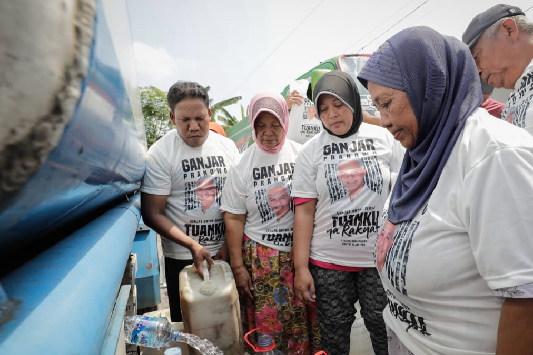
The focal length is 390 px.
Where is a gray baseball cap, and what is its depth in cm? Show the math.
Position in the image: (488, 21)
Endpoints: (462, 38), (516, 6)
Size in the image = √((516 − 462)² + (38 − 6)²) = 63 px
Real size ≈ 21.3 cm
Depth = focal length × real size ÷ size in the image = 390 × 21.3 ÷ 63 = 131.9 cm
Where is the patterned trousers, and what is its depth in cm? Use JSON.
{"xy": [344, 311], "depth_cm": 159.8}
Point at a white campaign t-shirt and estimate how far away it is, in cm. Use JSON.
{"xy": [475, 252], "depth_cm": 79.5}
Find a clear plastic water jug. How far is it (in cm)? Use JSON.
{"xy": [211, 313], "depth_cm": 147.5}
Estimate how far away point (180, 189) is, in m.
1.688
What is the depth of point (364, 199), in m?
1.514
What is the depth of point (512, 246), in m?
0.743
